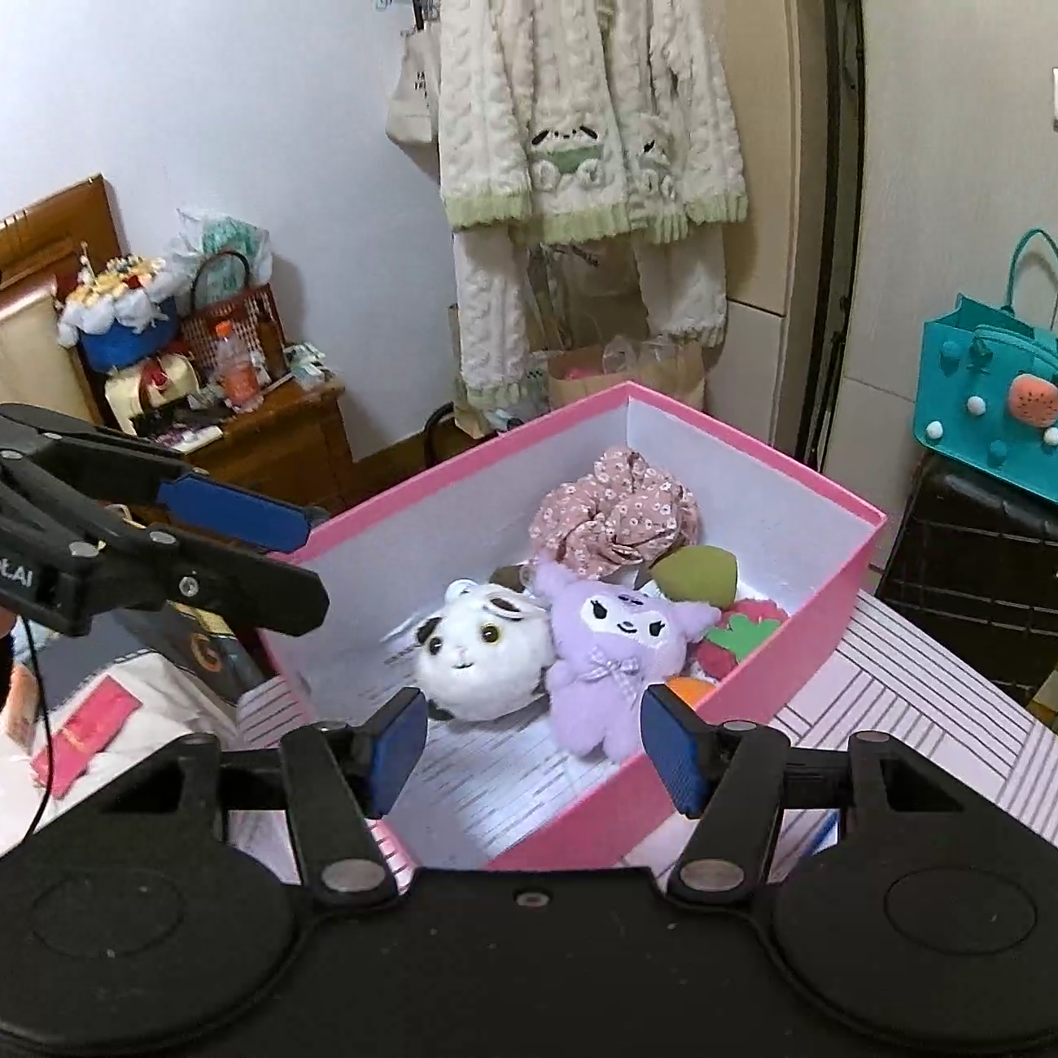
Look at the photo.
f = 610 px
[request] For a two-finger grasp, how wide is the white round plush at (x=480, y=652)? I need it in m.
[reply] 0.079 m.
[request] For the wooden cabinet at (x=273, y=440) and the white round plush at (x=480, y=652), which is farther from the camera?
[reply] The wooden cabinet.
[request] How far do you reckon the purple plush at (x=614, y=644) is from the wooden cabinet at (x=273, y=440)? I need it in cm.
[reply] 92.0 cm.
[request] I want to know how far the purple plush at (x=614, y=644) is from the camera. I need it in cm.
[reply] 30.8 cm.
